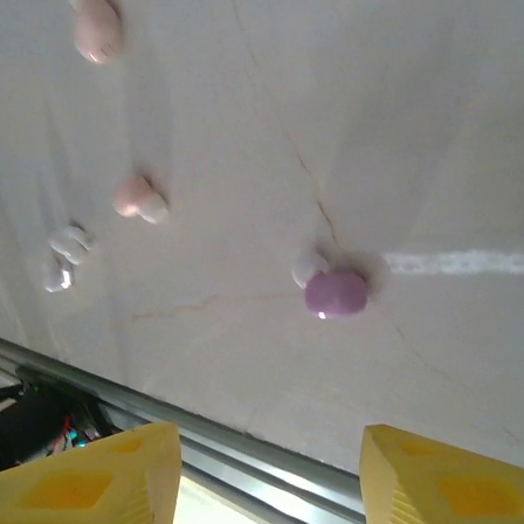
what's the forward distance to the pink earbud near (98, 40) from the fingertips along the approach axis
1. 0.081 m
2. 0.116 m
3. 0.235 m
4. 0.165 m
2

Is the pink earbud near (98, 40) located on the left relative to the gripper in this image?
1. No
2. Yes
2

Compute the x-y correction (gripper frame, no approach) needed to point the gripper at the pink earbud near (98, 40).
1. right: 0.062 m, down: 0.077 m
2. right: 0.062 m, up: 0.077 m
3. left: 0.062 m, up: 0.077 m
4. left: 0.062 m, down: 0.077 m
3

